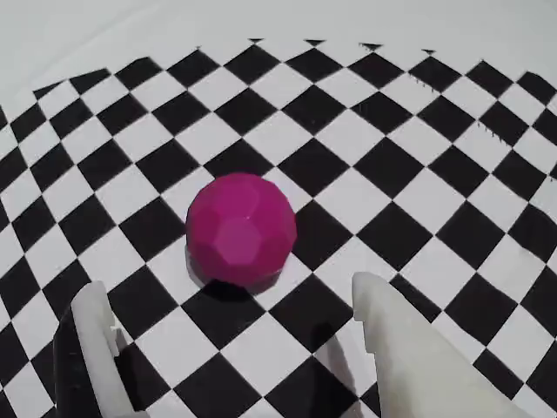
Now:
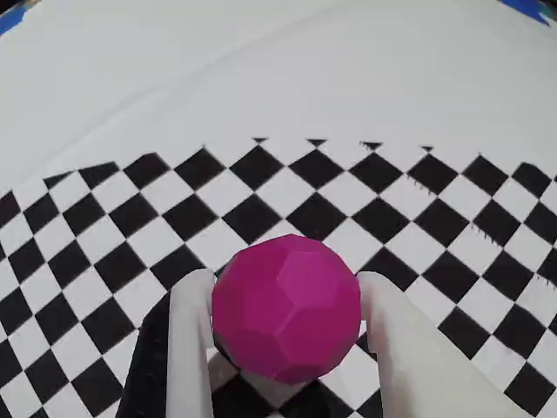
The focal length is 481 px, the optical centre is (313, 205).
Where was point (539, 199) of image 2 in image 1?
[546, 106]
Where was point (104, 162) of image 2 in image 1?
[95, 69]
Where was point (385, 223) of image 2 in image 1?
[387, 115]
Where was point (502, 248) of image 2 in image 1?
[511, 148]
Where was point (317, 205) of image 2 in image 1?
[314, 98]
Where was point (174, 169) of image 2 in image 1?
[167, 70]
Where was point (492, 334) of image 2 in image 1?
[506, 233]
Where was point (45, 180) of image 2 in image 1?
[35, 93]
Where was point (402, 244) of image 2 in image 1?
[405, 136]
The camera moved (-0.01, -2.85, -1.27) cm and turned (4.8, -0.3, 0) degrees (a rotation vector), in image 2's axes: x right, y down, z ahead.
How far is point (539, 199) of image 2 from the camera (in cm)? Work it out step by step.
Same point in image 1: (546, 106)
Lens distortion: too large to triangulate
Depth by eye ≈ 21.8 cm
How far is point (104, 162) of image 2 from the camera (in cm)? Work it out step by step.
Same point in image 1: (95, 69)
Lens distortion: too large to triangulate
Depth by eye ≈ 22.9 cm
